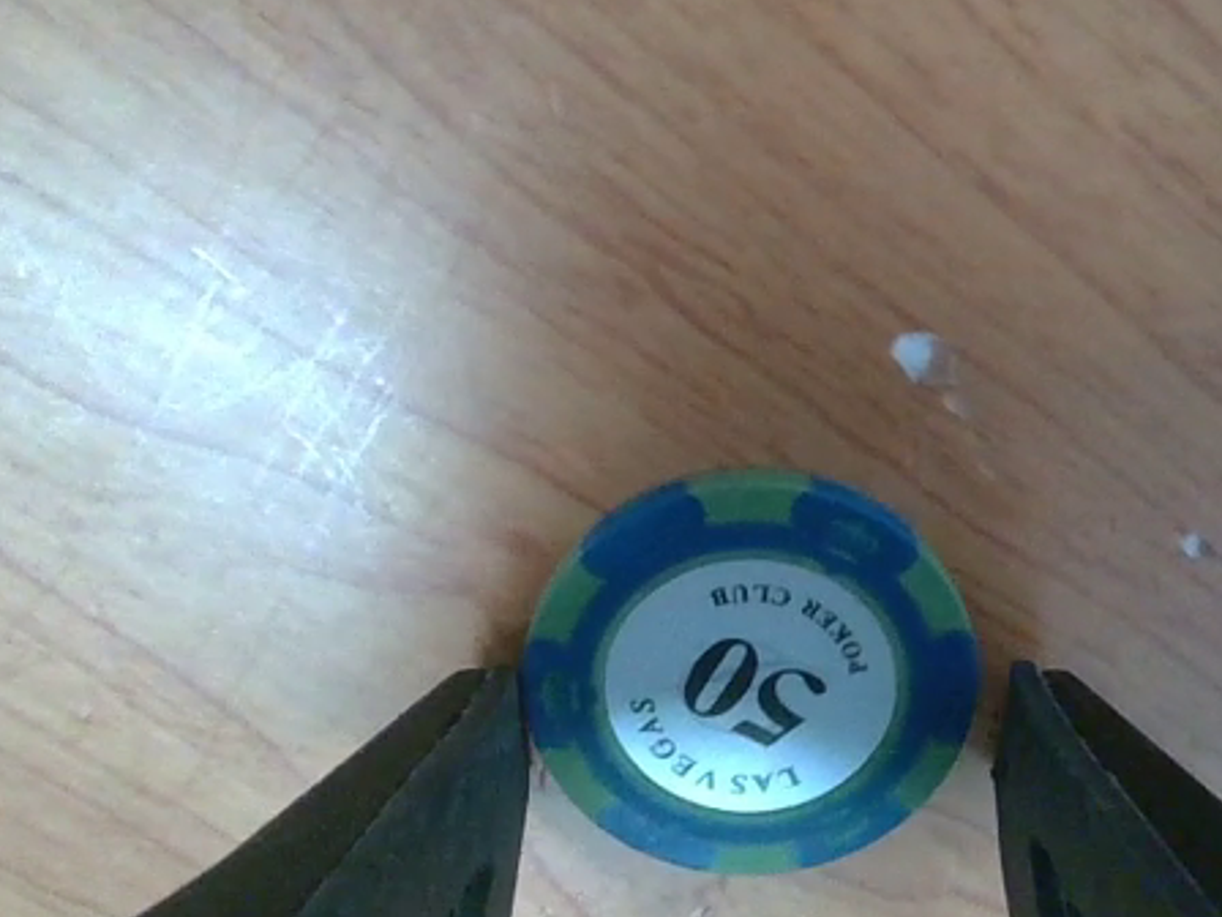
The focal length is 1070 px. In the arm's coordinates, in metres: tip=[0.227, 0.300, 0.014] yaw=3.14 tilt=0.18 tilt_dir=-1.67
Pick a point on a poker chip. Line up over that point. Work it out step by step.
Poker chip: pixel (751, 661)
Going straight down, the gripper lands at: (760, 726)
Offset right in the picture: about -0.001 m
Offset up in the picture: about 0.007 m
Picture right, in the arm's axes = (cos(yaw), sin(yaw)) = (cos(3.14), sin(3.14)) = (-1.000, 0.002)
Picture up, in the arm's axes = (-sin(yaw), cos(yaw)) = (-0.002, -1.000)
Move = offset right * picture right + offset up * picture up = -0.001 * (-1.000, 0.002) + 0.007 * (-0.002, -1.000) = (0.001, -0.007) m
Target = tip + move = (0.227, 0.300) + (0.001, -0.007) = (0.228, 0.293) m
Distance to move = sqrt(0.001^2 + (-0.007)^2) = 0.007 m
Lined up before moving (within 0.02 m)? 0.007 < 0.02, so yes
